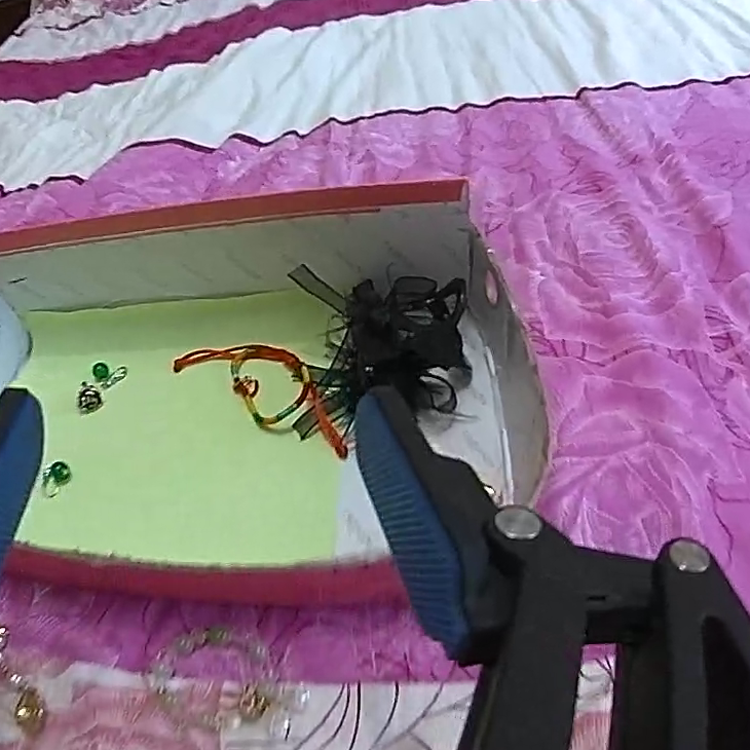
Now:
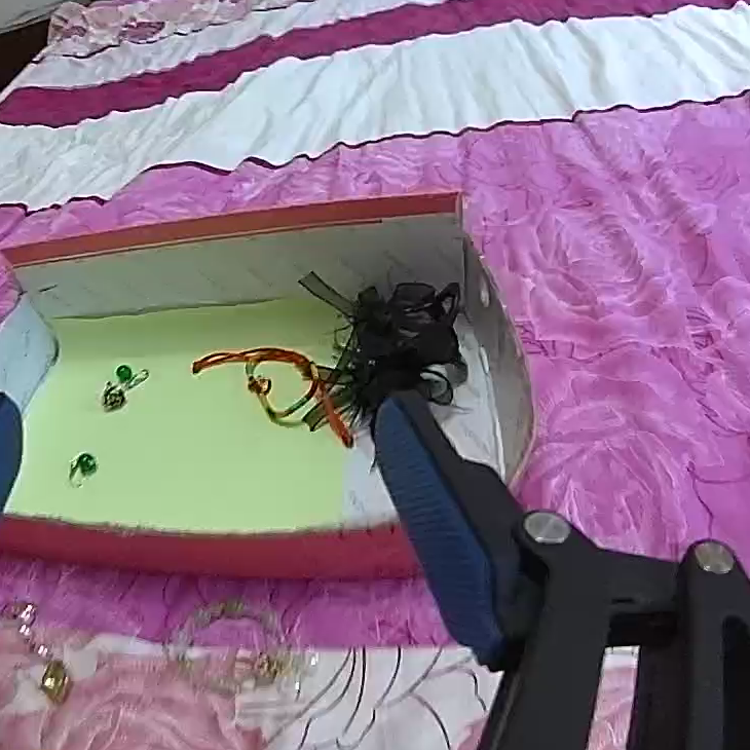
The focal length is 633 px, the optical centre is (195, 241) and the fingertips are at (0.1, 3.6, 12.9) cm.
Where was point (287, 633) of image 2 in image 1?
[275, 665]
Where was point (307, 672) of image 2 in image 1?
[297, 709]
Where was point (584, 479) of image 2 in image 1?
[598, 497]
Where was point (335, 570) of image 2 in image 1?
[328, 598]
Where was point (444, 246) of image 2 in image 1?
[447, 237]
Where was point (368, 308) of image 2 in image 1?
[364, 306]
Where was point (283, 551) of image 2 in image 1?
[270, 583]
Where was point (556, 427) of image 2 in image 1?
[568, 439]
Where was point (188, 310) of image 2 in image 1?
[169, 303]
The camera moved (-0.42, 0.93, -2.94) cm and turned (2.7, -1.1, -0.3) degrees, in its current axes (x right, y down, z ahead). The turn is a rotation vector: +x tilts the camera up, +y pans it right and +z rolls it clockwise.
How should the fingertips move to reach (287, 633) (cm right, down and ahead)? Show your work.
Match in image 1: (275, 665)
Lens distortion: too large to triangulate
Depth by eye: about 21.5 cm
Right of the camera: about 3.7 cm
Down from the camera: about 15.6 cm
Offset = (right, down, depth) - fingertips = (3.7, 15.6, 21.5) - (0.1, 3.6, 12.9) = (3.6, 12.0, 8.6) cm
Between the fingers? no
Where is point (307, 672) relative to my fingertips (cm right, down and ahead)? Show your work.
Match in image 1: (297, 709)
Lens distortion: too large to triangulate
Depth by eye: about 19.7 cm
Right of the camera: about 4.3 cm
Down from the camera: about 16.4 cm
Offset = (right, down, depth) - fingertips = (4.3, 16.4, 19.7) - (0.1, 3.6, 12.9) = (4.2, 12.8, 6.8) cm
Between the fingers? no
